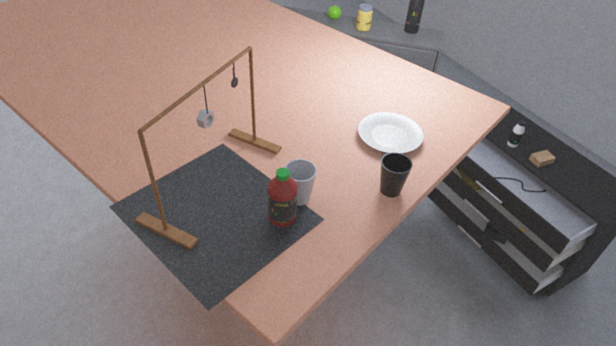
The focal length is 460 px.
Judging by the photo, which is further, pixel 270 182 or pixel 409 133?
pixel 409 133

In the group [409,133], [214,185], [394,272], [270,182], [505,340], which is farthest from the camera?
[394,272]

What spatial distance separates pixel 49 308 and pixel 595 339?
226.1 cm

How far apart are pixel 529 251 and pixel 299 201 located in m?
1.14

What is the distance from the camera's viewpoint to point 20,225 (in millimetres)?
2201

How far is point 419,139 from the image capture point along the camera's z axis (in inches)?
51.86

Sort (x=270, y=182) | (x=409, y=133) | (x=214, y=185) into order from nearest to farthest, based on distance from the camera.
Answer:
(x=270, y=182)
(x=214, y=185)
(x=409, y=133)

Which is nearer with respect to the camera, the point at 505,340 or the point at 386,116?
the point at 386,116

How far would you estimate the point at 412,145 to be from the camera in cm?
130.2

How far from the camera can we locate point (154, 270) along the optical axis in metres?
2.05

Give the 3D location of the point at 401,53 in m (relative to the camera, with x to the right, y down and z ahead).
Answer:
(0.391, -0.497, 1.916)

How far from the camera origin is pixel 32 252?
82.45 inches

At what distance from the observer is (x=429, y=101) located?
1.49m

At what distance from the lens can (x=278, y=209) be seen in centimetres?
103.7

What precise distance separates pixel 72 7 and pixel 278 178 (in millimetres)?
1406

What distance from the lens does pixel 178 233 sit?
3.400ft

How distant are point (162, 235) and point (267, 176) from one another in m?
0.31

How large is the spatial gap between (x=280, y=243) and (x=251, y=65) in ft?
1.43

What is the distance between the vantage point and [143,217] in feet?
3.49

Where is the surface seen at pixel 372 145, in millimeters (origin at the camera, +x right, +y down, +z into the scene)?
(182, -78, 1289)

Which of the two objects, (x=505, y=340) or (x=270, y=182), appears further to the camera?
(x=505, y=340)

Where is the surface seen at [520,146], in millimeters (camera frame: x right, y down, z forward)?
(926, -116, 2007)

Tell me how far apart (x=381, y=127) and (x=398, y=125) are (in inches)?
2.09
